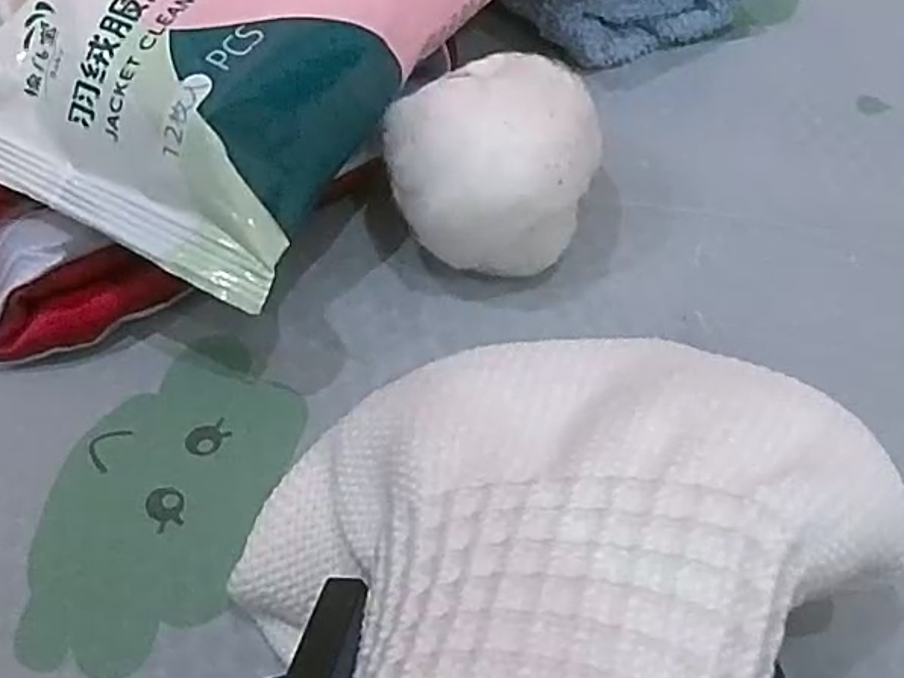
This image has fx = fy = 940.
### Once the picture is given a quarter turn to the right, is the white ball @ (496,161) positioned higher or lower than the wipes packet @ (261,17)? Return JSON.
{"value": "lower"}

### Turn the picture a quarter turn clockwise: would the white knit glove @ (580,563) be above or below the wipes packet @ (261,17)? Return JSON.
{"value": "below"}

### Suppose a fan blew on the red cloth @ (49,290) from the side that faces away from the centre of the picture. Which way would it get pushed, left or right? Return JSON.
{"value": "right"}

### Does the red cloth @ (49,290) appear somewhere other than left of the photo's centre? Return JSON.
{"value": "no"}

